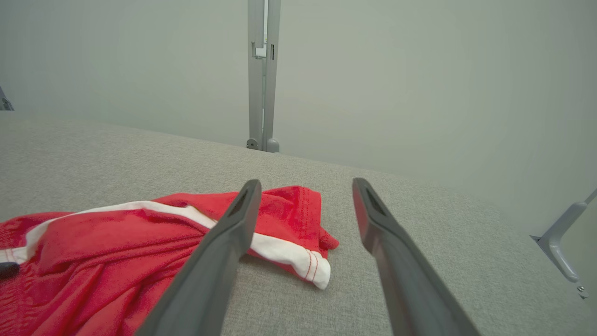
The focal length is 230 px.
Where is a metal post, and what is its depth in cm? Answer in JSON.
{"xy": [263, 75], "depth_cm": 62.9}
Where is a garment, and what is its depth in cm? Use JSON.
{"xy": [116, 247], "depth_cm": 15.8}
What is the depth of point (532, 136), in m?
0.583
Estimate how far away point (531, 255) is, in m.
0.274
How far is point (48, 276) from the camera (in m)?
0.150
